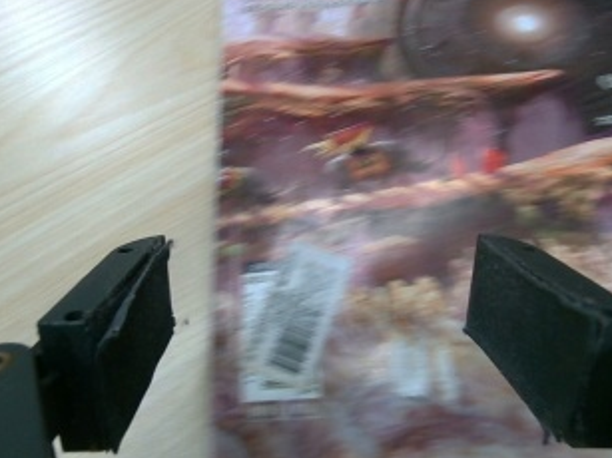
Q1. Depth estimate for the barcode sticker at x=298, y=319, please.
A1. Roughly 126 mm.

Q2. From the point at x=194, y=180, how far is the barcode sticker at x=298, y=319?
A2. Roughly 62 mm.

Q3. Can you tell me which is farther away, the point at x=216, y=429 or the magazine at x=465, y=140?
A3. The magazine at x=465, y=140.

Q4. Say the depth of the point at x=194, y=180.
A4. Roughly 150 mm.

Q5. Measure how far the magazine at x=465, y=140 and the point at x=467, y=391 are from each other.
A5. Roughly 80 mm.

